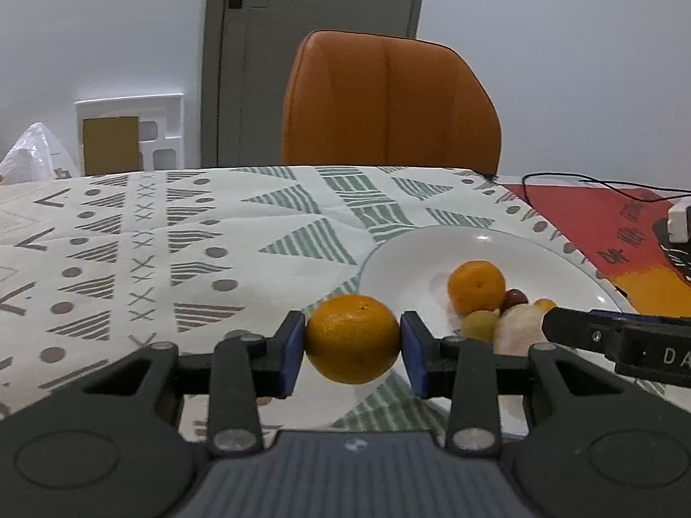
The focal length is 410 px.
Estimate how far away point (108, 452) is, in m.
0.049
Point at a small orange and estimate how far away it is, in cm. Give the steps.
Location: (475, 286)
Edges: (447, 291), (506, 281)
Size in the image = √((506 - 447)² + (291 - 281)²) = 60 px
True size ≈ 4.4 cm
Distance from the camera = focal length · true size / size in the image = 410 · 4.4 / 60 = 30.1 cm
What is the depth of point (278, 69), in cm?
156.1
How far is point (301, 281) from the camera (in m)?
0.308
